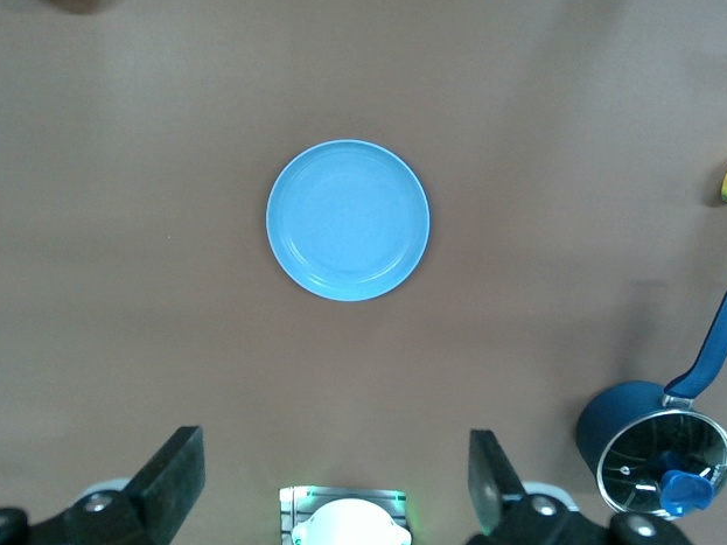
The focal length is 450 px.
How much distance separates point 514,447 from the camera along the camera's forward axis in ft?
2.151

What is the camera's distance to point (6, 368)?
0.642 metres

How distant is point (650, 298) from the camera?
1.929 ft

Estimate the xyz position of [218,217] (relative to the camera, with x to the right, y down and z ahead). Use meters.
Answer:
(-0.184, -0.070, 0.577)

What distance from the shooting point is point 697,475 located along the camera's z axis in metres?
0.551

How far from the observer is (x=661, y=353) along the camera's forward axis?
60.9cm

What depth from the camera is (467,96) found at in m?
0.529

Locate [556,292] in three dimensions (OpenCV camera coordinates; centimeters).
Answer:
(25.4, 2.6, 59.0)

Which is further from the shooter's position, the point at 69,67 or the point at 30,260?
the point at 30,260

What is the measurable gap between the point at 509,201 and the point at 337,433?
40.3 centimetres

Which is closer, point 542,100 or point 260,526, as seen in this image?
point 542,100

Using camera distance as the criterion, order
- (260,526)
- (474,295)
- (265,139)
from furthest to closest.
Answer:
(260,526), (474,295), (265,139)

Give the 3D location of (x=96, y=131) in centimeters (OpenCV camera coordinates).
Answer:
(-32.6, -17.2, 55.3)

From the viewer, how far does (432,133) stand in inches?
21.34

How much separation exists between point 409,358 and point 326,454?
0.197 m

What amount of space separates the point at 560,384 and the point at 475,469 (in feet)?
1.816

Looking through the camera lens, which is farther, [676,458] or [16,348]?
[16,348]

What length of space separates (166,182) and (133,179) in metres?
0.041

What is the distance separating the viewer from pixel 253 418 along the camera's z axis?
65.4 centimetres

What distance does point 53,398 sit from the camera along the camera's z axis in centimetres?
65.4

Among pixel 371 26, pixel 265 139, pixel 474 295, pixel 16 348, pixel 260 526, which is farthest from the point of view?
pixel 260 526

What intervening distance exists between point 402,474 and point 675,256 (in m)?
0.484

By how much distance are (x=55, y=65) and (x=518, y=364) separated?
691 mm
